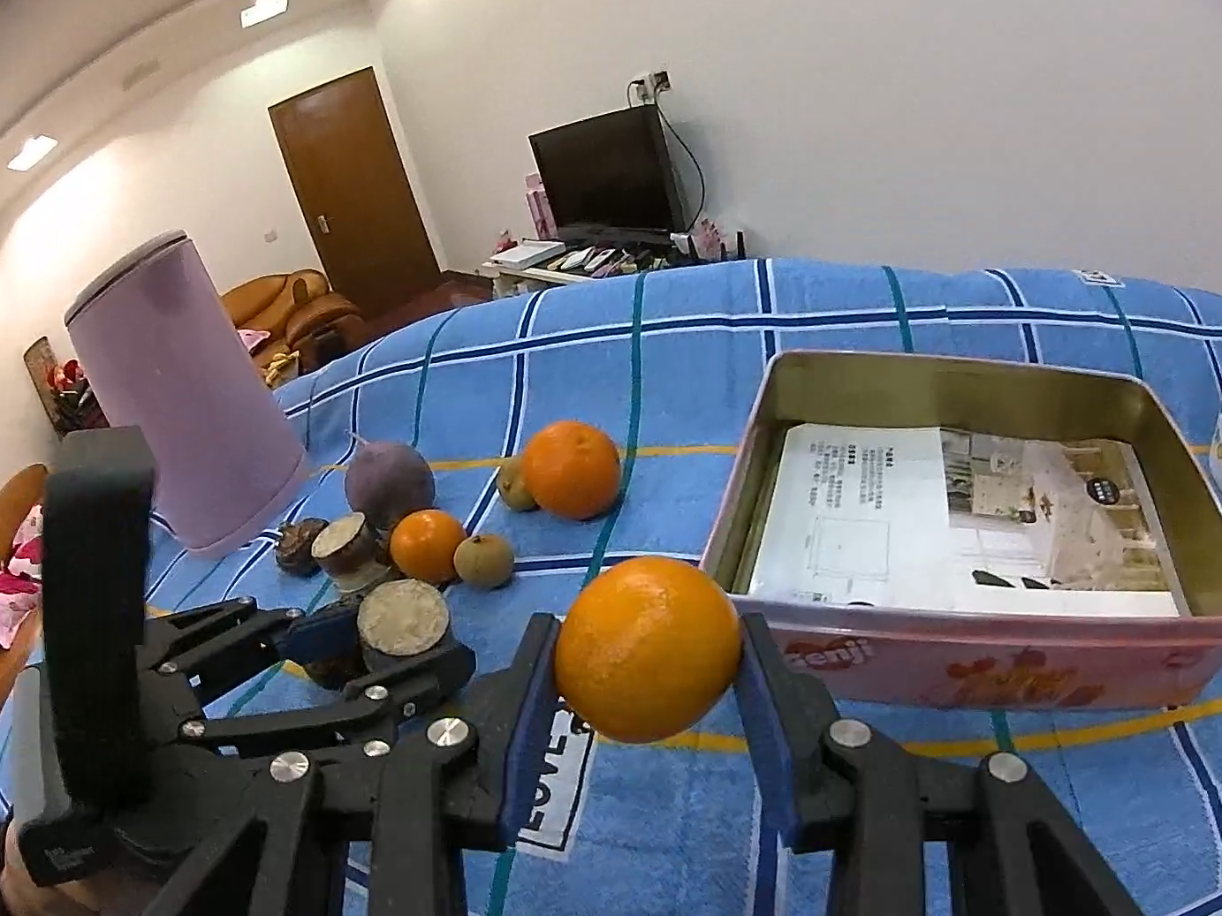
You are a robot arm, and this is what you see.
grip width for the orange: 0.035m
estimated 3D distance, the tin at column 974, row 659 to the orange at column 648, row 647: 0.103m
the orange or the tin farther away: the tin
